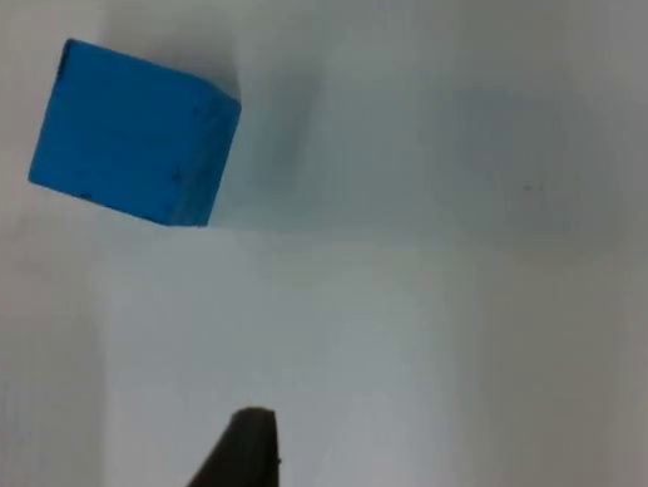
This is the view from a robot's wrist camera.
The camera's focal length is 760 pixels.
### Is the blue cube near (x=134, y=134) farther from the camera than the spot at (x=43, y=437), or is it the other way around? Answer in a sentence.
Between the blue cube near (x=134, y=134) and the spot at (x=43, y=437), the one lying at greater depth is the spot at (x=43, y=437).

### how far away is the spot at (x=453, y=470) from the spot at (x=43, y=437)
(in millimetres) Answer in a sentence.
The distance from the spot at (x=43, y=437) to the spot at (x=453, y=470) is 156 mm.

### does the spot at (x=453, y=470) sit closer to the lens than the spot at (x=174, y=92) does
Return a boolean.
False

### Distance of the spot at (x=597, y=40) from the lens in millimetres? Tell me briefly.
The camera depth at the spot at (x=597, y=40) is 270 mm.

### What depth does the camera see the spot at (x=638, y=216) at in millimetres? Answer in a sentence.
In camera coordinates, the spot at (x=638, y=216) has a depth of 269 mm.

